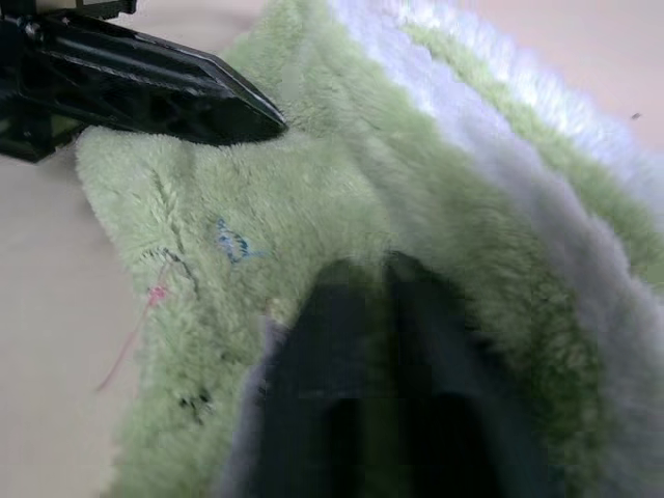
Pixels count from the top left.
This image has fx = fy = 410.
Q1. Say whether the spot at x=255, y=238 is located less than 20 cm from the camera that shot this.
A1. Yes

Q2. Is the spot at x=198, y=354 less than 20 cm from the camera?
A2. Yes

Q3. how far away is the spot at x=117, y=164 from the spot at x=408, y=264
Reply in plain English.
A3. They're about 8.5 cm apart.

Q4. Looking at this photo, what's the depth of the spot at x=563, y=343? Reply in plain English.
A4. Roughly 6.8 cm.

